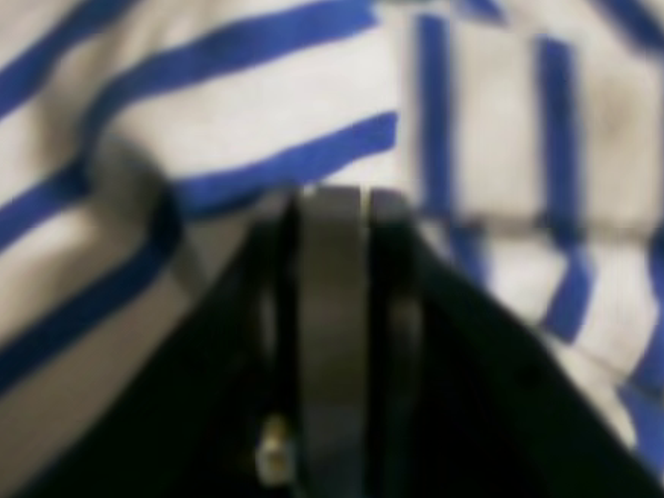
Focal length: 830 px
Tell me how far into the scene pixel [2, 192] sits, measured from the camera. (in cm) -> 13.6 centimetres.
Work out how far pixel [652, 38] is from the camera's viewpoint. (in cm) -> 14.0 centimetres.
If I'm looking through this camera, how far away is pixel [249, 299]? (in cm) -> 9.3 centimetres.
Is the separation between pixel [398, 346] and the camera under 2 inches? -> No.
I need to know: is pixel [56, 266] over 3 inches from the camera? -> Yes.
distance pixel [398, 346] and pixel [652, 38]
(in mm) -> 82 millimetres.
